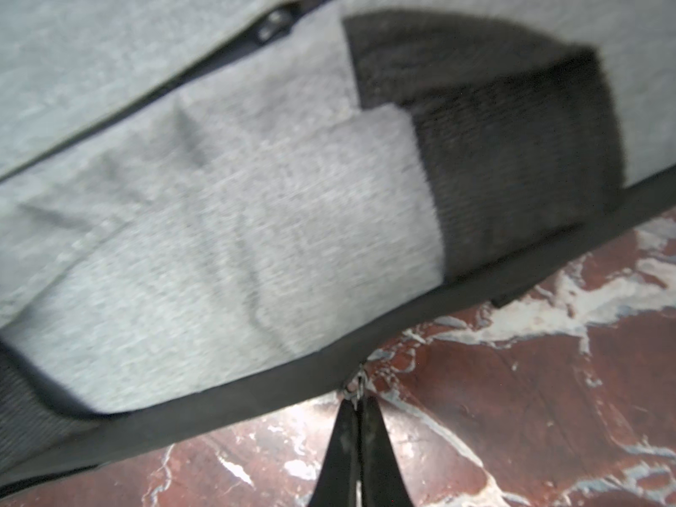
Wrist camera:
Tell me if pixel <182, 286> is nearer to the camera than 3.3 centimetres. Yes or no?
no
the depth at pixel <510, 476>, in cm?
Its depth is about 10.0 centimetres.
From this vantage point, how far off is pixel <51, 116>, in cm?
It's about 6.5 centimetres away.
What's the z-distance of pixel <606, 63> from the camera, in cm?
It's about 5.8 centimetres away.
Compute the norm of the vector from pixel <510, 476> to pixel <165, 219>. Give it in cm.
It comes to 13.5 centimetres.
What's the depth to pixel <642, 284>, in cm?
The camera is 8.6 centimetres from pixel <642, 284>.
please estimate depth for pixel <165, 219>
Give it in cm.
About 6.6 centimetres.
